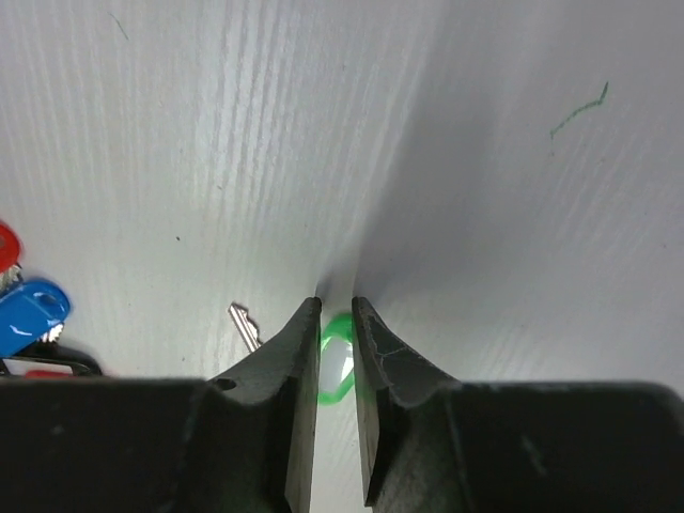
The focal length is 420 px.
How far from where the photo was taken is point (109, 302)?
17.0 cm

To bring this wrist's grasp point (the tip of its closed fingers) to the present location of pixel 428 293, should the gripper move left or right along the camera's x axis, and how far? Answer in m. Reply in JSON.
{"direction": "right", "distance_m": 0.032}

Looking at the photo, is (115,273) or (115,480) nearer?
(115,480)

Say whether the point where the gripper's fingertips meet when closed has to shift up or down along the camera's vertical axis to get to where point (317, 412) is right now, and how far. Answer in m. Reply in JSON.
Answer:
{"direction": "down", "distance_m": 0.052}

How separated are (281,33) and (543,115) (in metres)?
0.073

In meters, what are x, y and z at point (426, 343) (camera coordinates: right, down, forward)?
(0.032, 0.032, 0.156)

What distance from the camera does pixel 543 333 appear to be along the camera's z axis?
0.479 ft

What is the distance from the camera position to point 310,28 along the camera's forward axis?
0.355 feet

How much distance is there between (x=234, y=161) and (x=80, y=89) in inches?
2.01

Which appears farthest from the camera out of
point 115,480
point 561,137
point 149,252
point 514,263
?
point 149,252

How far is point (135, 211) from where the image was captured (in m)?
0.145

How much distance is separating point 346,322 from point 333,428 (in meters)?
0.064

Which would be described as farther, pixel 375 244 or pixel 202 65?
pixel 375 244

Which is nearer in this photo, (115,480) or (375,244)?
(115,480)

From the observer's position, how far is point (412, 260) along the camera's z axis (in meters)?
0.139

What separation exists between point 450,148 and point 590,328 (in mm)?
81

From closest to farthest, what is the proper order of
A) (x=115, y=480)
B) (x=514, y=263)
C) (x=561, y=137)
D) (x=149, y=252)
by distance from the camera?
(x=115, y=480), (x=561, y=137), (x=514, y=263), (x=149, y=252)

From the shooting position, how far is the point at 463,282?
0.460ft

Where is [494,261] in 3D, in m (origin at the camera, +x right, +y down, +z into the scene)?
(0.049, 0.001, 0.134)

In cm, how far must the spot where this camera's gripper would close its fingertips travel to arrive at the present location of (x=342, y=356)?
2.7

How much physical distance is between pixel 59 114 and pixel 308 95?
8.2 cm

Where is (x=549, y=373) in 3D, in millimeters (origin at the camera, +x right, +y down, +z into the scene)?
(78, 43, 155)

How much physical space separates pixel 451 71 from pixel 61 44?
4.38 inches

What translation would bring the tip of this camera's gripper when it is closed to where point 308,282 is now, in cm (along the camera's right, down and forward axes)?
(-1.0, -0.8, 0.0)

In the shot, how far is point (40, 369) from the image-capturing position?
0.190 meters

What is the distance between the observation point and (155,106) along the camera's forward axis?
0.410ft

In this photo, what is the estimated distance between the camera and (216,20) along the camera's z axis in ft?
0.362
